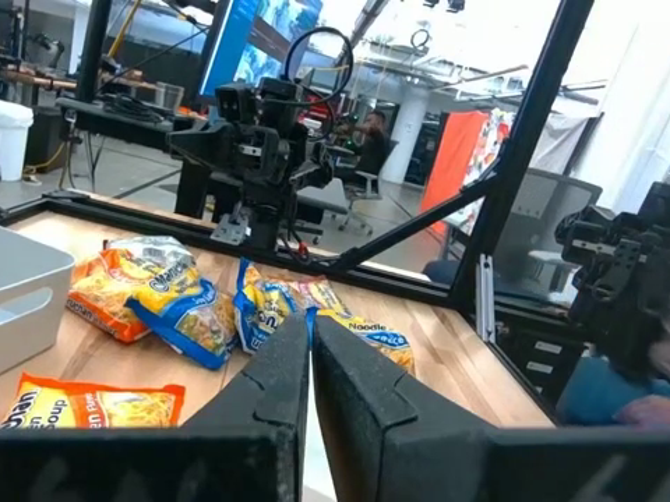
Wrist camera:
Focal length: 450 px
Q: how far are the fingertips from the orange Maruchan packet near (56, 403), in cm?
My estimate: 24.4 centimetres.
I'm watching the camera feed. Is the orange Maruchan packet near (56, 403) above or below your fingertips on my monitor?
The orange Maruchan packet near (56, 403) appears below the fingertips in the picture.
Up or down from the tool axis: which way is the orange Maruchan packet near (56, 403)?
It's down in the gripper's frame.
